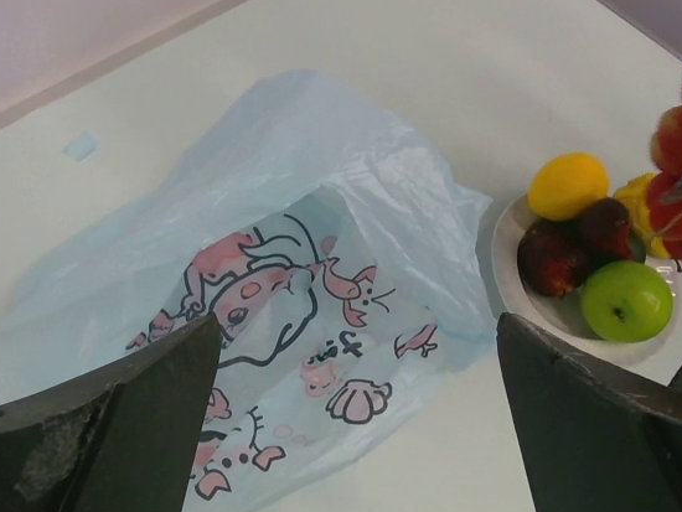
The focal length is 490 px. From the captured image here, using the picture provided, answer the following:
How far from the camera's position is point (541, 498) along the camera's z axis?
0.112 m

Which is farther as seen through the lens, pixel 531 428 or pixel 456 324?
pixel 456 324

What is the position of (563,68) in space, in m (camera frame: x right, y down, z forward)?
(0.325, -0.273, 0.696)

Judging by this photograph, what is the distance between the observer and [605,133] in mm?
647

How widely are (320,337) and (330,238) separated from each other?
0.416ft

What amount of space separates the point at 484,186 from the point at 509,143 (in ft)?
0.272

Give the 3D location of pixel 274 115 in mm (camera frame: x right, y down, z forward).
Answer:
(-40, -84, 296)

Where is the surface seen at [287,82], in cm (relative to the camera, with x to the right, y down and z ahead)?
(-3.7, -12.0, 33.9)

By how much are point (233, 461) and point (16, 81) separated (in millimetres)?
513

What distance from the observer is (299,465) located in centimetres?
29.9

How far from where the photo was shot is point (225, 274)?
51.0cm

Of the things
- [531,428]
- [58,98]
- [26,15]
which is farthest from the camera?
[58,98]

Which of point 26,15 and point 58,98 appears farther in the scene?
point 58,98

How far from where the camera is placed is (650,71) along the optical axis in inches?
28.04

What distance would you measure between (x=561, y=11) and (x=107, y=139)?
68.9 centimetres

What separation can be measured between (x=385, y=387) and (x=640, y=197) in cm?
34.9

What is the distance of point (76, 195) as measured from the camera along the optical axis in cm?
53.2

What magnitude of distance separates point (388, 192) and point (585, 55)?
617 mm

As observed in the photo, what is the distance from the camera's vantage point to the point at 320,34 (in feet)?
2.226

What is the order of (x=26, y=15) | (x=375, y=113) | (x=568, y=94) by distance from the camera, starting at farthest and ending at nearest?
(x=568, y=94)
(x=26, y=15)
(x=375, y=113)

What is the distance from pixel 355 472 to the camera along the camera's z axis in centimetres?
42.8

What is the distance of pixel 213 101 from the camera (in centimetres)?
60.7

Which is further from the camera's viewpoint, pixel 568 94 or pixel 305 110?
pixel 568 94
